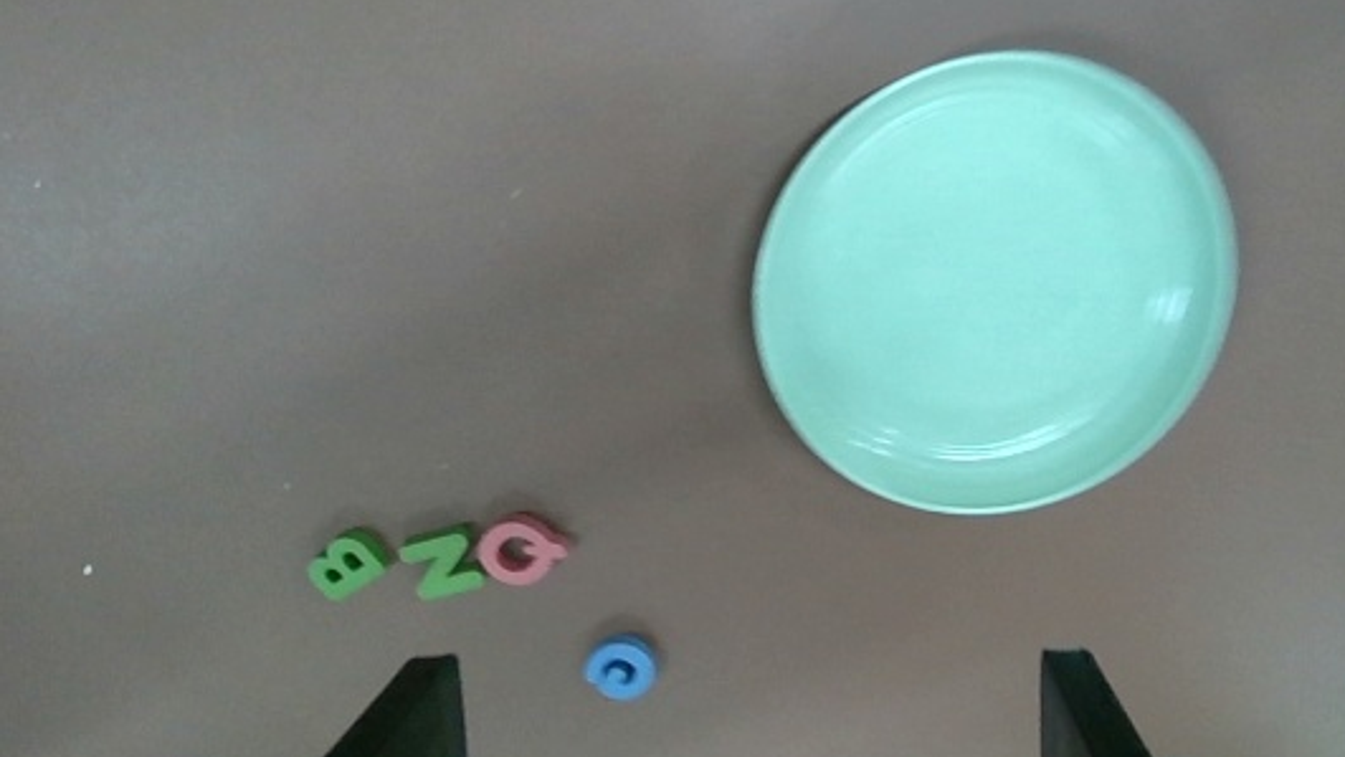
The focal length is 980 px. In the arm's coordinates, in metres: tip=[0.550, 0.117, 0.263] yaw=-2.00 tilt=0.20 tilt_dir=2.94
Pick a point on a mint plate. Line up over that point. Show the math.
Mint plate: at (994, 279)
Where the gripper would land: (754, 281)
Error right in the picture ≈ 0.103 m
Error up in the picture ≈ -0.009 m
Picture right, in the arm's axes = (cos(yaw), sin(yaw)) = (cos(-2.00), sin(-2.00)) = (-0.416, -0.909)
Picture up, in the arm's axes = (-sin(yaw), cos(yaw)) = (0.909, -0.416)
Move = error right × picture right + error up × picture up = 0.103 × (-0.416, -0.909) + (-0.009) × (0.909, -0.416) = (-0.051, -0.090) m
New position = tip + move = (0.550, 0.117) + (-0.051, -0.090) = (0.499, 0.027) m
Length of the move = √((-0.051)² + (-0.090)²) = 0.103 m
Lined up already (within 0.02 m)? 0.103 ≥ 0.02, so no
